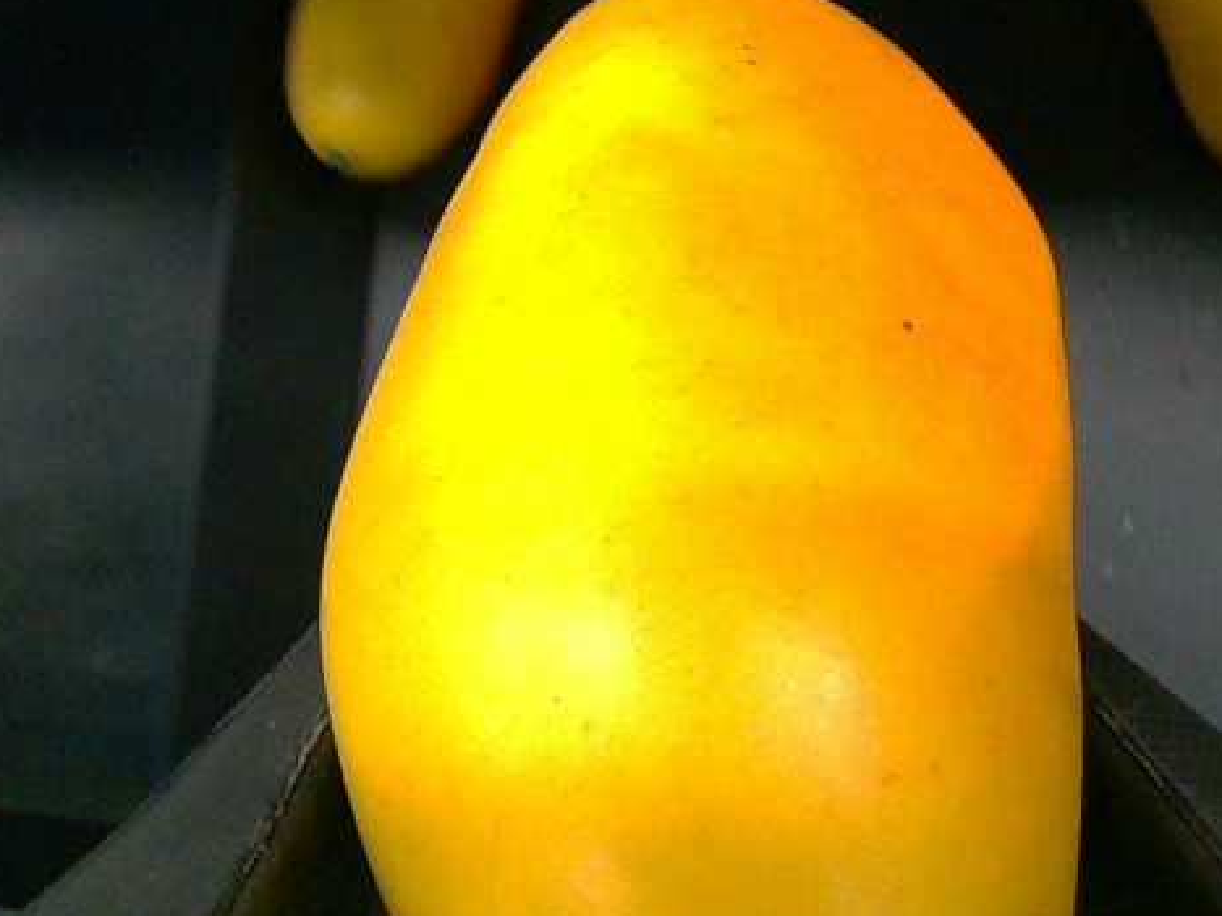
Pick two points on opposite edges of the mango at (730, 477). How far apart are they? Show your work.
Physical size: about 5.3 cm
Endpoints: (344, 477), (1071, 477)
Size in pixels = 1071 - 344 = 727 px
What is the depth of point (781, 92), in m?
0.078
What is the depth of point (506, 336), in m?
0.069
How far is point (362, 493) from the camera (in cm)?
7.3
